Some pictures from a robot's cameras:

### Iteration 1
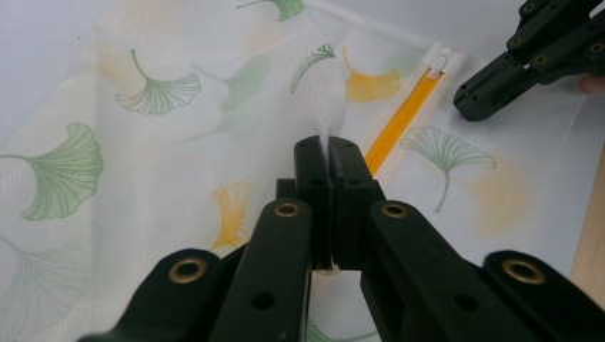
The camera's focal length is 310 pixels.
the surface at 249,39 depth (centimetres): 25
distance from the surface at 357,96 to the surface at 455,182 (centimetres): 8

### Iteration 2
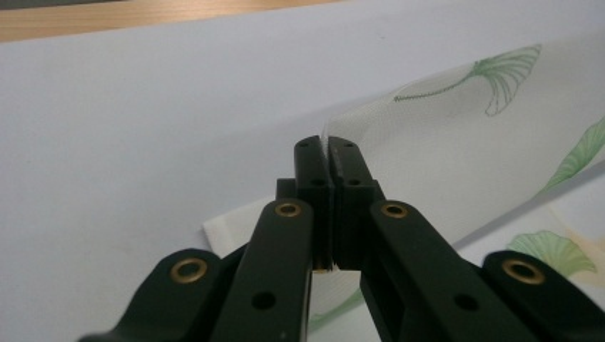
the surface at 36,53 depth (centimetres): 19
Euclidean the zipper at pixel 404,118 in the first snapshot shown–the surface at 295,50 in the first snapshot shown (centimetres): 10

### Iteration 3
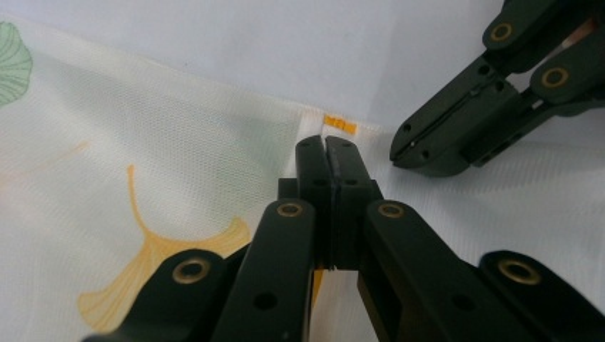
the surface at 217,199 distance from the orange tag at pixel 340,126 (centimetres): 5
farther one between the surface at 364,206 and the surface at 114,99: surface at 114,99
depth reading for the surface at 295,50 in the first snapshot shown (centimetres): 24
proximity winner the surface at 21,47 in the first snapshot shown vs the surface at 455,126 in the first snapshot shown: surface at 455,126 in the first snapshot shown

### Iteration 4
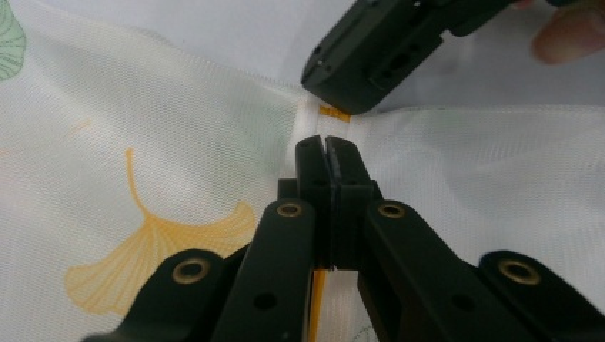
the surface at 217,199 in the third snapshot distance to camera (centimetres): 11
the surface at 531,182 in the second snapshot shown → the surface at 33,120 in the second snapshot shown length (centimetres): 30

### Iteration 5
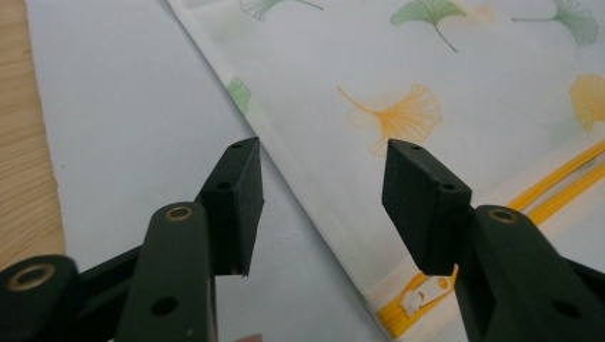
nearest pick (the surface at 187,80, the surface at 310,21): surface at 187,80
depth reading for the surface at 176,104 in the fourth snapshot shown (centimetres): 12
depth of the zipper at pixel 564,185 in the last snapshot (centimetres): 17
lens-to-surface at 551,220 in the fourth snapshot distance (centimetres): 10
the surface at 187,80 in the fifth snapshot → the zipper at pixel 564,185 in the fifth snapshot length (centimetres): 23
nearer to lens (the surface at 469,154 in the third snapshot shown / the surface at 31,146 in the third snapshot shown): surface at 469,154 in the third snapshot shown
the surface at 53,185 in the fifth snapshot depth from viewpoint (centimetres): 16
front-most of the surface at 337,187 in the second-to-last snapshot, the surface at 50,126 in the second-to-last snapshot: surface at 337,187 in the second-to-last snapshot
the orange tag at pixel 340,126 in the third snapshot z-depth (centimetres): 12
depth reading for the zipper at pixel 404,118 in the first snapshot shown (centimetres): 20
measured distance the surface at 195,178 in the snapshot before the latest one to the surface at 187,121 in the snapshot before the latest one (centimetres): 2
